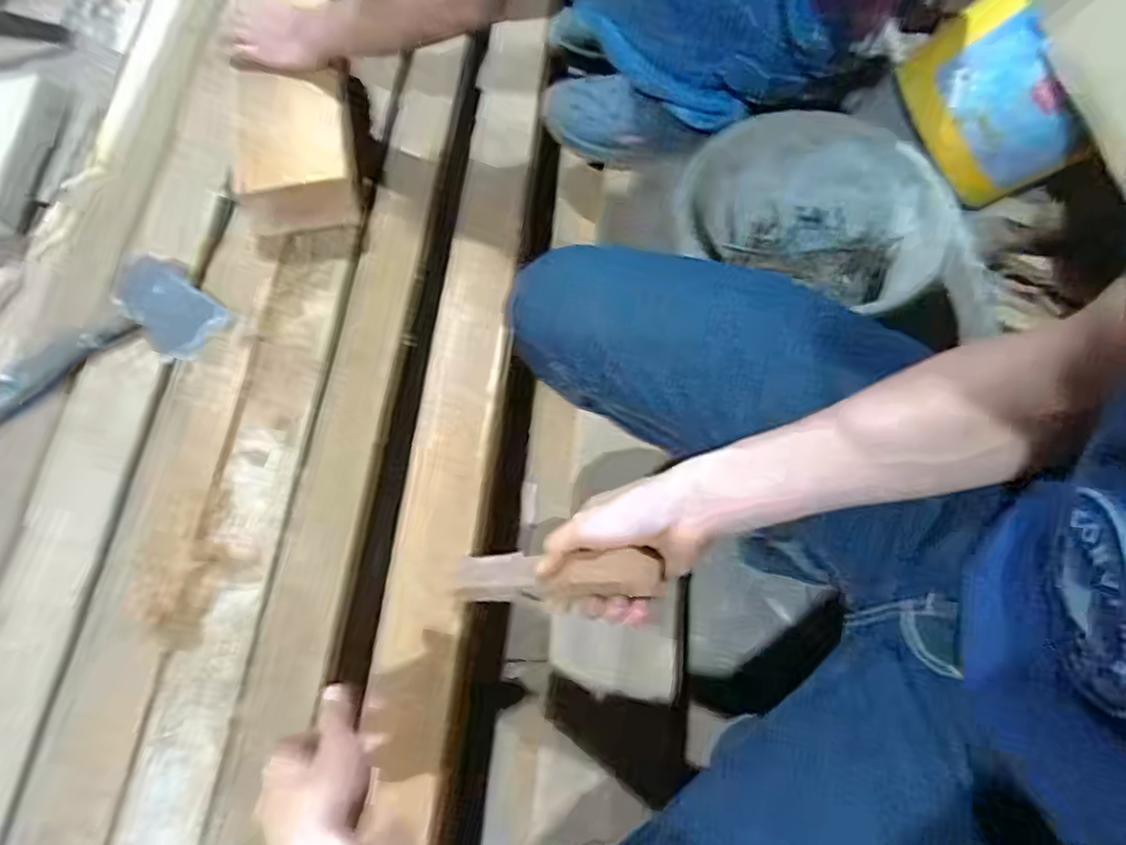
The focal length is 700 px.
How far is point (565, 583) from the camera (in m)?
0.52
